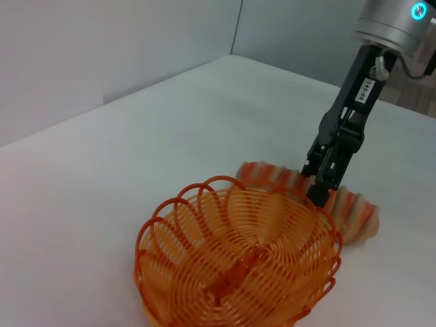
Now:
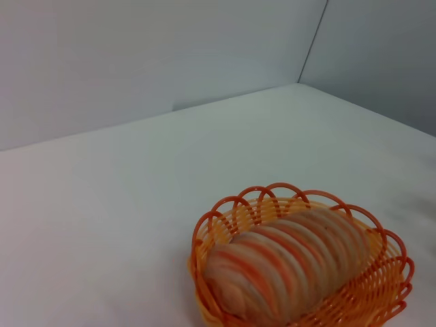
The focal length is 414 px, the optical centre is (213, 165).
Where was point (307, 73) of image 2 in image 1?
[238, 43]
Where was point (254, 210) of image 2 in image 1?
[195, 206]
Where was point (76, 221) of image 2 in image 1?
[18, 244]
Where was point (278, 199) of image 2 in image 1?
[217, 192]
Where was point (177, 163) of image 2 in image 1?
[116, 162]
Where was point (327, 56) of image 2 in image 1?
[255, 25]
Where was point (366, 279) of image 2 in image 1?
[303, 254]
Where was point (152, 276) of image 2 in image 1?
[103, 287]
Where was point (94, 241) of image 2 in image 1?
[39, 262]
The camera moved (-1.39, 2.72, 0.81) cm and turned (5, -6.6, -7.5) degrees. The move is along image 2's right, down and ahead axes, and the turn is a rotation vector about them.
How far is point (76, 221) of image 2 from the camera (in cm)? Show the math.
Match in image 1: (18, 244)
Lens distortion: small
With the camera's turn undone = (18, 244) rotated by (-5, 6.6, 7.5) degrees = (60, 255)
Parallax in y = 255 - 221 = 34 px
Pixels from centre = 255 - 165 = 90 px
Depth = (focal length · move down - pixels from centre · move ahead) / parallax = (414 · 2.72 - 90 · 0.81) / 34 = (1126.08 - 72.9) / 34 = 1053.18 / 34 = 31.0 cm
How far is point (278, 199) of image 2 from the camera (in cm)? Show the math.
Match in image 1: (217, 192)
Lens distortion: small
With the camera's turn undone = (217, 192) rotated by (-5, 6.6, 7.5) degrees = (259, 232)
Parallax in y = 232 - 199 = 33 px
Pixels from centre = 232 - 165 = 67 px
Depth = (focal length · move down - pixels from centre · move ahead) / parallax = (414 · 2.72 - 67 · 0.81) / 33 = (1126.08 - 54.27) / 33 = 1071.81 / 33 = 32.5 cm
